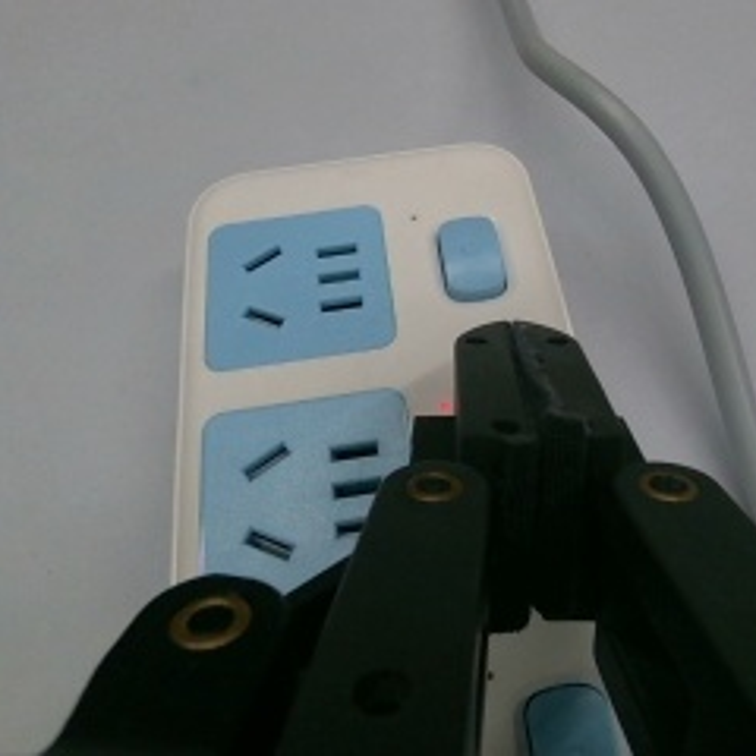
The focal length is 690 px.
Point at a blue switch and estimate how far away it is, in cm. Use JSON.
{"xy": [470, 240], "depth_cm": 13.0}
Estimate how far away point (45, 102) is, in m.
0.199
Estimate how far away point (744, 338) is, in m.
0.153
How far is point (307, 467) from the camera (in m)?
0.110
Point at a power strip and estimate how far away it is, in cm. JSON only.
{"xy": [363, 256], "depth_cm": 13.0}
